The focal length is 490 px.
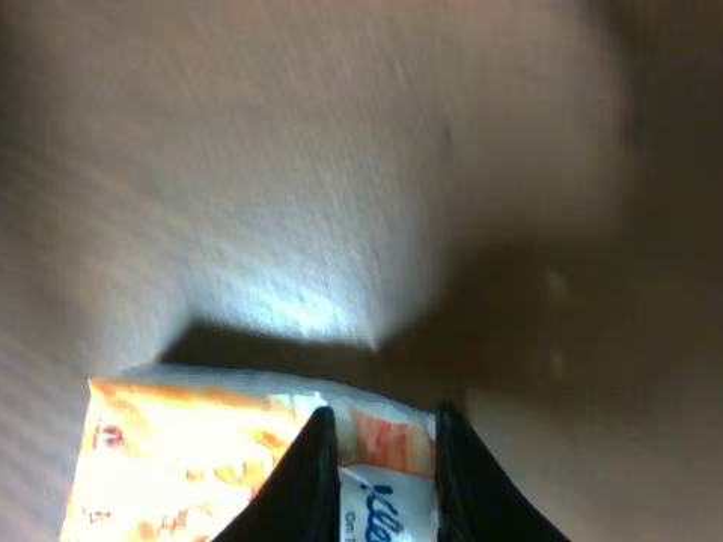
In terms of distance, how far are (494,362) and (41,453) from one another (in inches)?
4.66

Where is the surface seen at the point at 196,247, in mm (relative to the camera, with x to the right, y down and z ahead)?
(-39, -6, 116)

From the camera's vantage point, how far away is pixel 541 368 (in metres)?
0.106

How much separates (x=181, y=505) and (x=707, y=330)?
116 millimetres

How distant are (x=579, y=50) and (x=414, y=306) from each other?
64 millimetres

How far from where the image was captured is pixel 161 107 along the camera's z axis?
114mm

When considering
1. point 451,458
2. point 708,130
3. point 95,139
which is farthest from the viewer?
point 95,139

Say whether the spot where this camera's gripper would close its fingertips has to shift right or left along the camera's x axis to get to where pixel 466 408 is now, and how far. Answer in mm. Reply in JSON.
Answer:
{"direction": "right", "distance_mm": 21}

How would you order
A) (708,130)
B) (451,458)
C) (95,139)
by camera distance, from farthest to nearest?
(95,139) > (708,130) > (451,458)

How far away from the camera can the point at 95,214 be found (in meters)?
0.120

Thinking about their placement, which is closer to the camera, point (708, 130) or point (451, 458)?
point (451, 458)

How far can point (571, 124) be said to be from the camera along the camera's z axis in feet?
0.328

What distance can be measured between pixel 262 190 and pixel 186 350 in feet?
0.141

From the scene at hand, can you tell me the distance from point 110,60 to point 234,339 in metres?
0.072

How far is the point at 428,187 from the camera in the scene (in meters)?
0.106

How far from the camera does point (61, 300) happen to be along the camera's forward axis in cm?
12.4

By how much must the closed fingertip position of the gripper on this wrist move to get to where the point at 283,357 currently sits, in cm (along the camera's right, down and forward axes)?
(-2.1, -1.4, 2.1)

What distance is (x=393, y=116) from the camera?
10.6 centimetres

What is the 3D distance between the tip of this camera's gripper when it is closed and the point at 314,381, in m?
0.023

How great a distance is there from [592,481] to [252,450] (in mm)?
75

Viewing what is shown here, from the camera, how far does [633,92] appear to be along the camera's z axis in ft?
0.320

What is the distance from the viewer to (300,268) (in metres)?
0.113

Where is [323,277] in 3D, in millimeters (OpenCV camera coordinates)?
(-9, 2, 112)

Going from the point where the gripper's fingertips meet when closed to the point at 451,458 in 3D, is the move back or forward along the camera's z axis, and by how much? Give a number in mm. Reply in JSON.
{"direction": "back", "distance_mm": 22}

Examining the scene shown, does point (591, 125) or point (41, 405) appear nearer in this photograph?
point (591, 125)

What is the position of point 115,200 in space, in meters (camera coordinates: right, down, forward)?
(-0.059, -0.017, 0.119)
